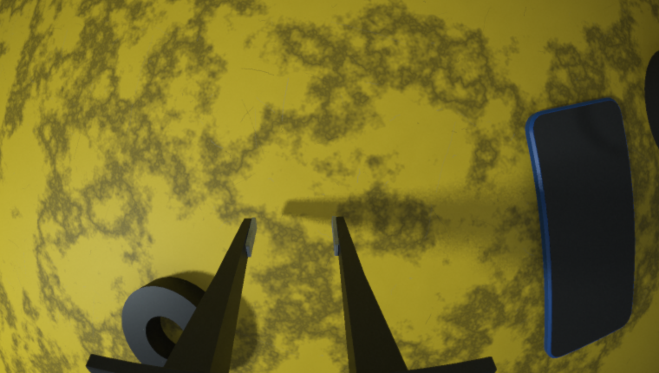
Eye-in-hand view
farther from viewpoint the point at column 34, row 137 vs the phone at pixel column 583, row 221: The point at column 34, row 137.
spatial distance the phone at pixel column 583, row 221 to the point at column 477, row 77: 10.6 cm.
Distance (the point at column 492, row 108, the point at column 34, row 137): 32.8 cm.
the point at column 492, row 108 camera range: 17.1 cm.
